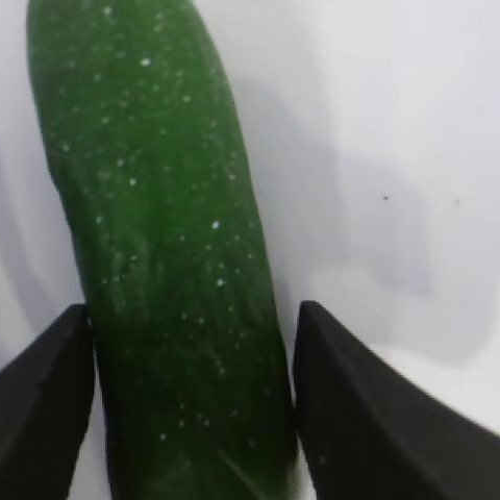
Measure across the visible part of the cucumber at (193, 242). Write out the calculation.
Real size ≈ 3.8 cm
Edge pixels: (78, 265), (261, 229)
Size in the image = √((261 − 78)² + (265 − 229)²) = 187 px
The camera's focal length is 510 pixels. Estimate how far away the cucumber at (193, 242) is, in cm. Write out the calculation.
Depth = focal length × real size / size in the image = 510 × 3.8 / 187 = 10.4 cm
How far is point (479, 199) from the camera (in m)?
0.115
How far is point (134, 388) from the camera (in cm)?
10.0
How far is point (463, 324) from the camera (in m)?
0.117
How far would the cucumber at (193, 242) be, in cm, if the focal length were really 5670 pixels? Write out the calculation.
Depth = focal length × real size / size in the image = 5670 × 3.8 / 187 = 115.2 cm
